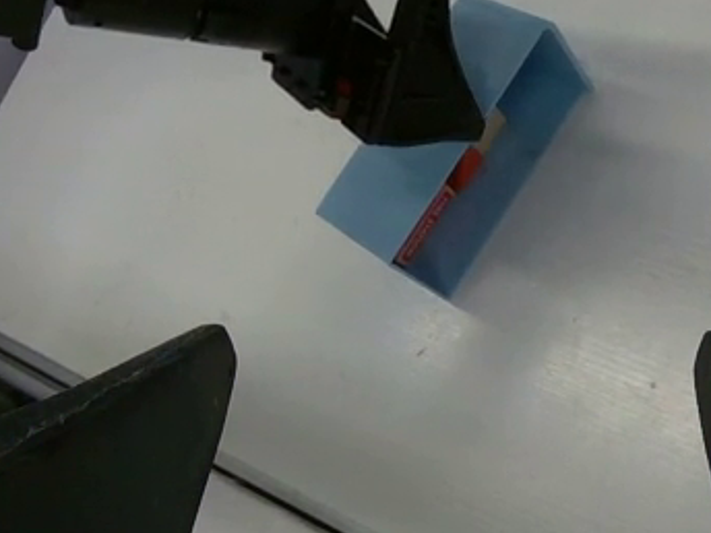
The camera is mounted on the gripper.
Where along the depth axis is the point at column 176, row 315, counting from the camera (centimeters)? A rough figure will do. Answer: 63 centimeters or so.
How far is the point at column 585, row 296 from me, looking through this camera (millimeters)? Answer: The depth is 458 millimeters.
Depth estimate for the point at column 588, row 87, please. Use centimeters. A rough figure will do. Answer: Depth: 49 centimeters.
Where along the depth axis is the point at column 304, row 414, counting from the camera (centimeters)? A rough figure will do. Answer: Around 54 centimeters.
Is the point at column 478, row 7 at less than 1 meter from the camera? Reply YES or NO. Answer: YES.
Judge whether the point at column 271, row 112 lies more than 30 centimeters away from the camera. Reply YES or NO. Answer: YES.
